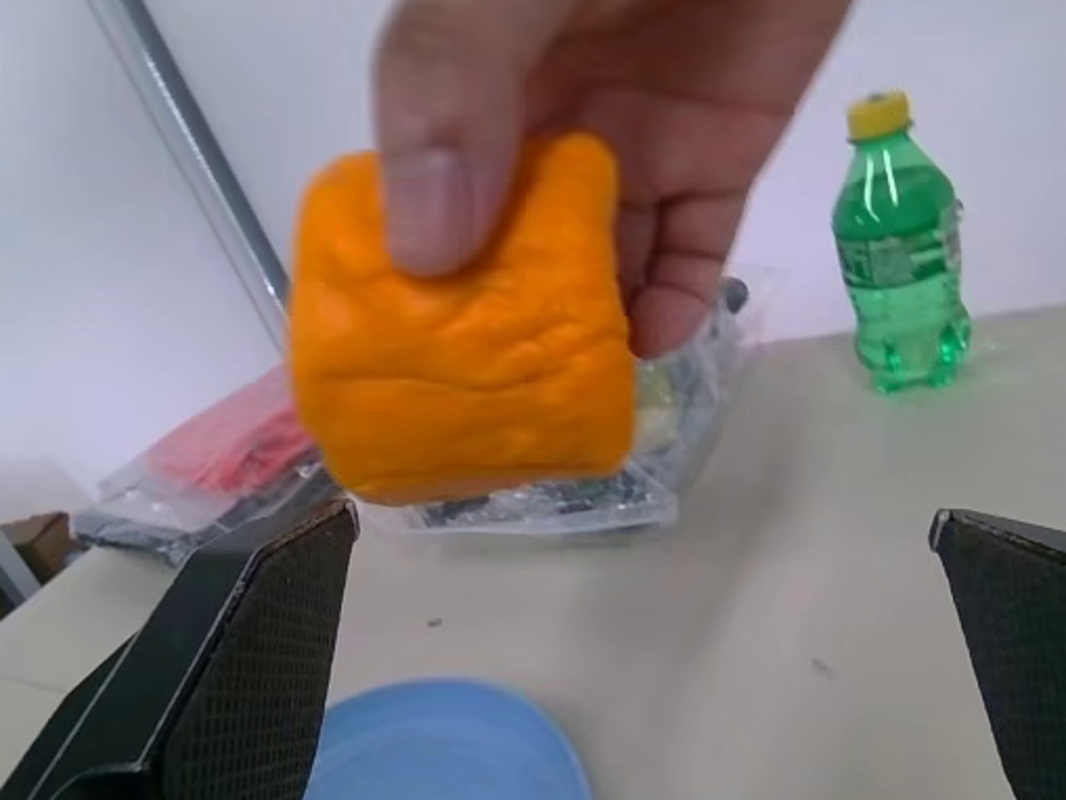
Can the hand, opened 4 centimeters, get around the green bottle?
No.

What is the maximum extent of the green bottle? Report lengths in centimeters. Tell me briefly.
16.6 centimeters or so.

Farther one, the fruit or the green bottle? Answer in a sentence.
I think the green bottle.

